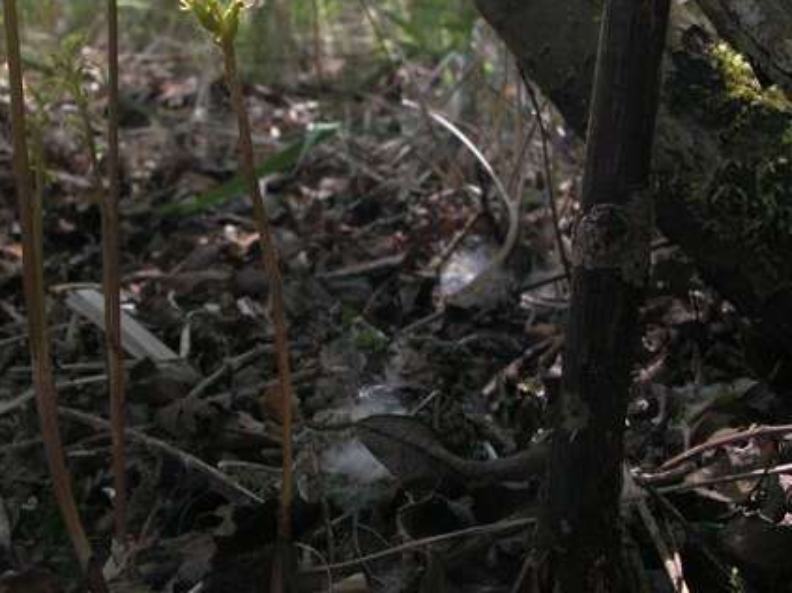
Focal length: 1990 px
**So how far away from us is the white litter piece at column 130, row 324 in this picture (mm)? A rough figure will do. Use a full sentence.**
The depth of the white litter piece at column 130, row 324 is 606 mm.

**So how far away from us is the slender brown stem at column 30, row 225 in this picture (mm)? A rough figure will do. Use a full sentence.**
The depth of the slender brown stem at column 30, row 225 is 451 mm.

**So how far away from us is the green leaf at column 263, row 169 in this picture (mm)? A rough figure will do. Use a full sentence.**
The depth of the green leaf at column 263, row 169 is 651 mm.

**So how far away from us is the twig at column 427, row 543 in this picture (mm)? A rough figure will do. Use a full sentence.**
The depth of the twig at column 427, row 543 is 466 mm.

